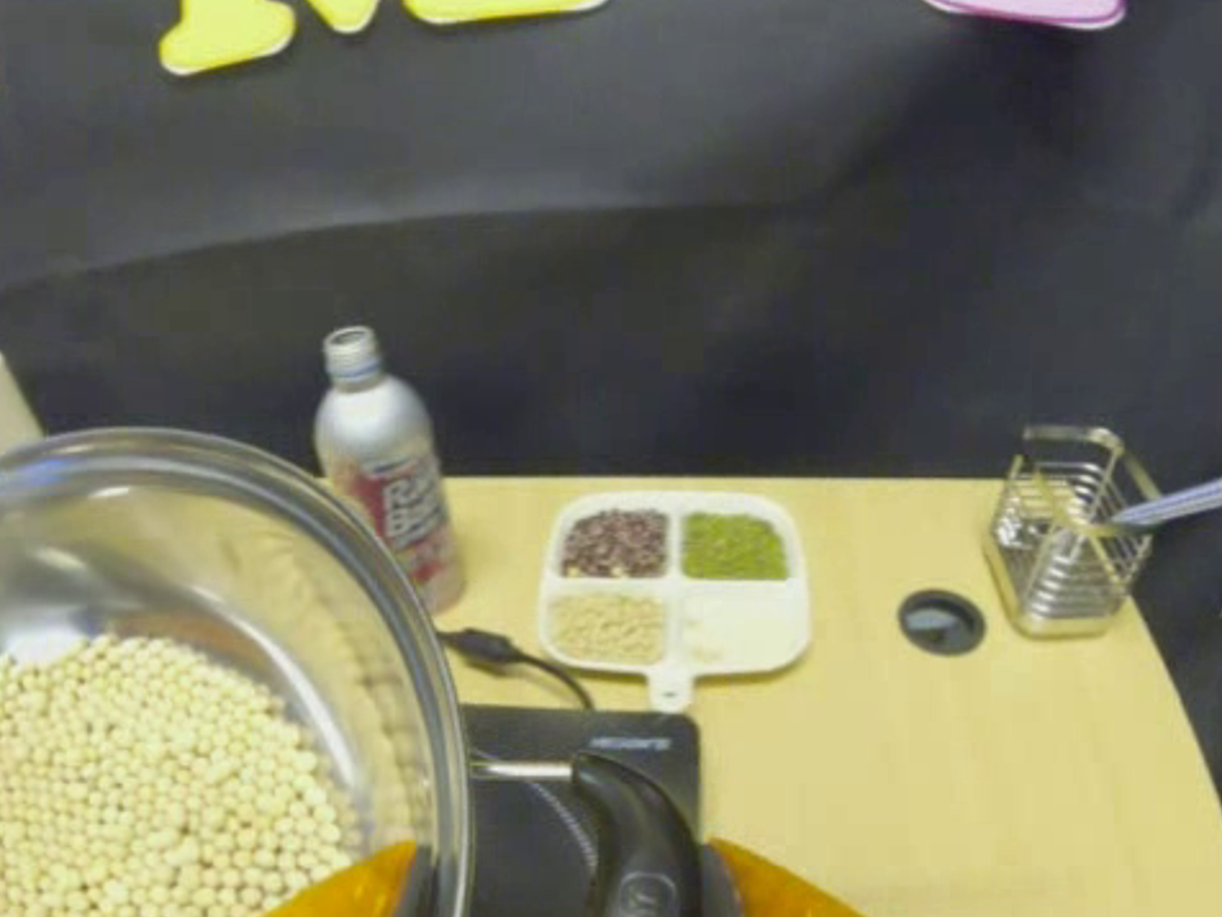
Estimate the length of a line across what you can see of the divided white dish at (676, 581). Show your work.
Actual size ≈ 16.2 cm
Edge pixels: (540, 598), (809, 598)
Size in the image = 809 - 540 = 269 px
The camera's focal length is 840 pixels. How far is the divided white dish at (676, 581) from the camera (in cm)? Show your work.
Depth = focal length · actual size / size in the image = 840 · 16.2 / 269 = 50.6 cm
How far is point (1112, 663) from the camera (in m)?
0.403
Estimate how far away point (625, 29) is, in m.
0.488
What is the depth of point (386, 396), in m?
0.435
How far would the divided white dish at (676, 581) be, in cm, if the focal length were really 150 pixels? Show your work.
Depth = focal length · actual size / size in the image = 150 · 16.2 / 269 = 9.0 cm
